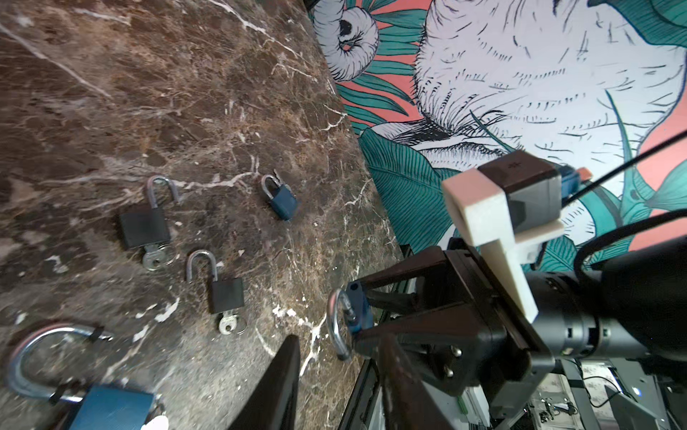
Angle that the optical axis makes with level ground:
30°
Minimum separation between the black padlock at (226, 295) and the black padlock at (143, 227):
2 centimeters
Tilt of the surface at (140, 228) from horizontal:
3°
